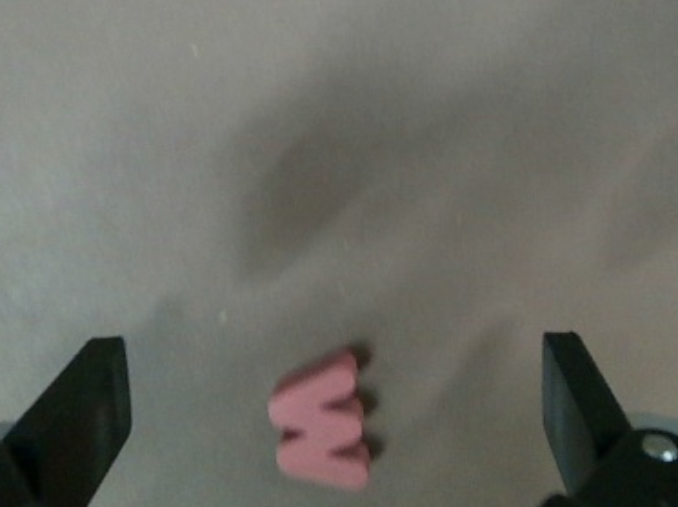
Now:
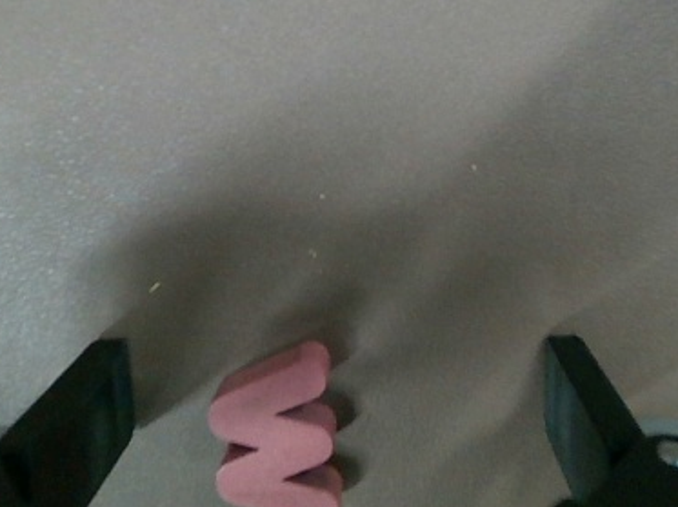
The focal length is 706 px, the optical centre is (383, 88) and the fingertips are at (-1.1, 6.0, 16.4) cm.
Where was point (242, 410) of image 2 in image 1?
[292, 405]
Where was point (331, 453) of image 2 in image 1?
[361, 435]
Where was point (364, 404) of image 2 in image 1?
[385, 396]
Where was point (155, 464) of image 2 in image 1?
[228, 447]
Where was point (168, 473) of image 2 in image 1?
[240, 451]
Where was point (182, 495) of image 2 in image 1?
[251, 468]
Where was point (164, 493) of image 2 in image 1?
[237, 467]
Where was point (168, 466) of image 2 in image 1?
[240, 446]
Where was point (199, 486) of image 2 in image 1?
[263, 461]
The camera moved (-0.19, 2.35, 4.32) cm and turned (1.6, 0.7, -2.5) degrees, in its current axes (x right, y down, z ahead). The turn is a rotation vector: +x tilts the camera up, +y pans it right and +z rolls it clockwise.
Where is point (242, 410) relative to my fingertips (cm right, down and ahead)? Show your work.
Same point in image 1: (292, 405)
Lens distortion: small
With the camera's turn undone = (292, 405) rotated by (-1.6, -0.7, 2.5) degrees = (268, 425)
Shift in x = 268 - 242 = 26 px
Pixels from centre = 268 - 383 = -115 px
Depth = (focal length × move right - pixels from centre × move ahead) / shift = (706 × (-0.19) - (-115) × 4.32) / 26 = (-134.14 - (-496.8)) / 26 = 362.66 / 26 = 13.9 cm
Right of the camera = (x - centre x) × depth / focal length = (242 - 383) × 13.9 / 706 = -2.8 cm
Down from the camera = (y - centre y) × depth / focal length = (410 - 88) × 13.9 / 706 = 6.3 cm
From the fingertips = (right, down, depth) - fingertips = (-2.8, 6.3, 13.9) - (-1.1, 6.0, 16.4) = (-1.7, 0.3, -2.5) cm
Is that point where the fingertips would close? yes
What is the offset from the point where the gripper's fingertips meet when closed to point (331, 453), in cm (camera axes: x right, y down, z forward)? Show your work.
Same point in image 1: (361, 435)
Lens distortion: small
With the camera's turn undone = (361, 435) rotated by (-1.6, -0.7, 2.5) degrees = (336, 459)
Shift in y = 459 - 453 = 6 px, too small to triangulate
Depth ≈ 14.5 cm
Right of the camera = (x - centre x) × depth / focal length = (331 - 383) × 14.5 / 706 = -1.1 cm
Down from the camera = (y - centre y) × depth / focal length = (453 - 88) × 14.5 / 706 = 7.5 cm
From the fingertips = (right, down, depth) - fingertips = (-1.1, 7.5, 14.5) - (-1.1, 6.0, 16.4) = (0.0, 1.5, -1.9) cm
Is that point where the fingertips would close? maybe
